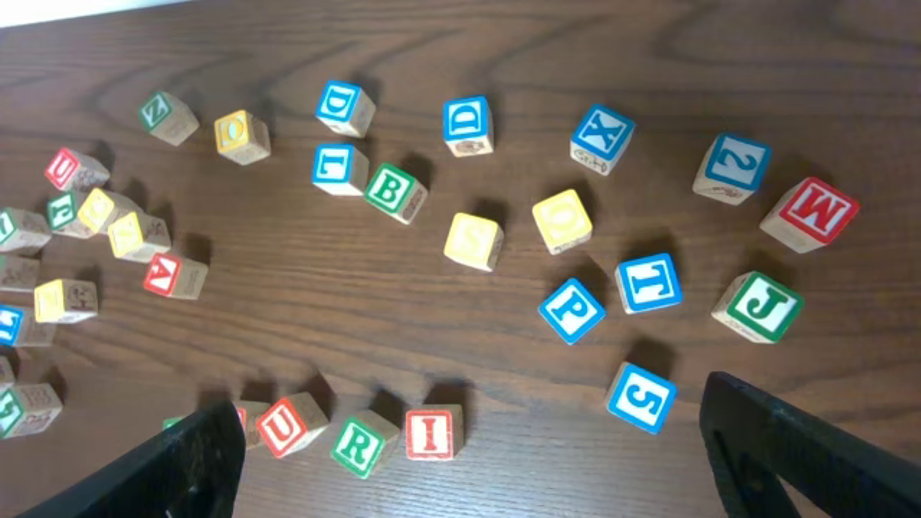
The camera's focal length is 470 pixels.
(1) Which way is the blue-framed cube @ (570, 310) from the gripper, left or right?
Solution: right
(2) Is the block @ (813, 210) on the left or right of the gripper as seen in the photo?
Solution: right
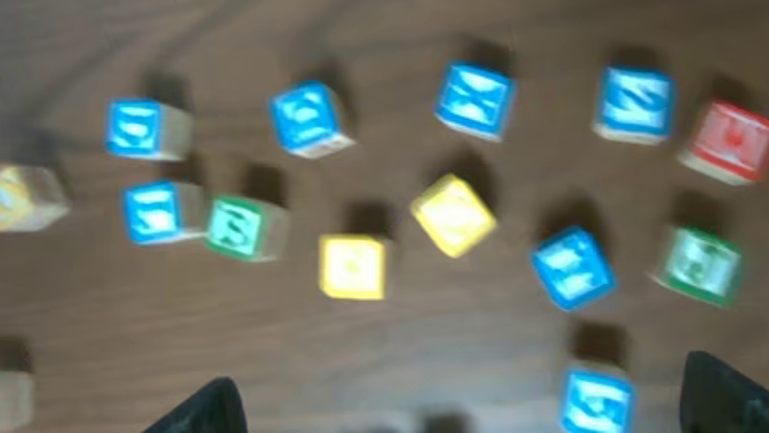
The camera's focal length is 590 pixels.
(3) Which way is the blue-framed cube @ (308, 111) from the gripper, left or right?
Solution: left
